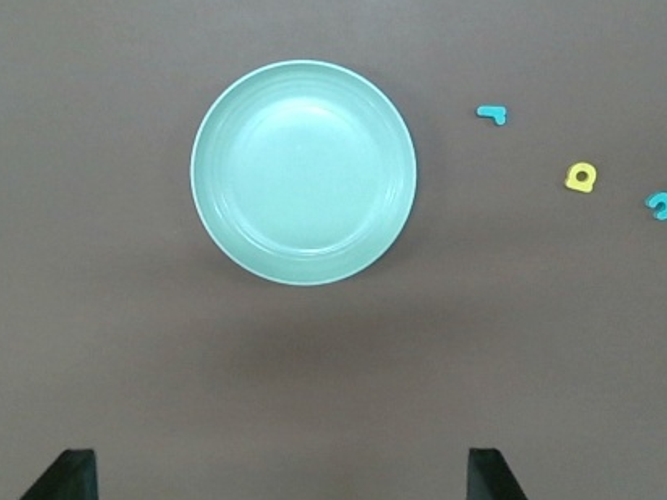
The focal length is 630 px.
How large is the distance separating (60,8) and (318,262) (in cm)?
31.9

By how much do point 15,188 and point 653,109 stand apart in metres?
0.584

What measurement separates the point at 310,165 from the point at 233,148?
0.069 m

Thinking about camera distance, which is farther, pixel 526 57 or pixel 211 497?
pixel 211 497

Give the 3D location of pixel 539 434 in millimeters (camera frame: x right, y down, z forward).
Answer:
(203, 182, 627)

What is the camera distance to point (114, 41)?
542 mm

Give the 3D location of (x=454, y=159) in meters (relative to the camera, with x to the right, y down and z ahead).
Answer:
(0.109, -0.082, 0.566)

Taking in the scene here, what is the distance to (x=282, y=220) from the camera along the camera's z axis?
1.875 ft

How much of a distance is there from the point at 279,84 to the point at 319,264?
0.537 feet

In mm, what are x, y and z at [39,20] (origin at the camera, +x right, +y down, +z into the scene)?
(-259, -202, 538)

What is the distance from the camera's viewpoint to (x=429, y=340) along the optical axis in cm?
60.6

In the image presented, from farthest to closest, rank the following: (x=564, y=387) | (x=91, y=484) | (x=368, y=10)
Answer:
(x=564, y=387) → (x=368, y=10) → (x=91, y=484)

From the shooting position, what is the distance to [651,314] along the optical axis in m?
0.599

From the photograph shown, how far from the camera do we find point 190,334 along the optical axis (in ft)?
1.984

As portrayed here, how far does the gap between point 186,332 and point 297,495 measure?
8.01 inches

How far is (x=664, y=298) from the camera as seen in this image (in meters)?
0.596

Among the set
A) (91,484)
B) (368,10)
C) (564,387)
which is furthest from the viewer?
(564,387)

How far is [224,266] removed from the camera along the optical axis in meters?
0.590

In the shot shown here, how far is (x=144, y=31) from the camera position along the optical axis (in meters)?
0.540

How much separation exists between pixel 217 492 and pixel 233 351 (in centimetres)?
15.4

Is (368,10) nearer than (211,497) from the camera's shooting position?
Yes

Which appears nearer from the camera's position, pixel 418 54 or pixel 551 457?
pixel 418 54

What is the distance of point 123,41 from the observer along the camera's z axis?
542mm
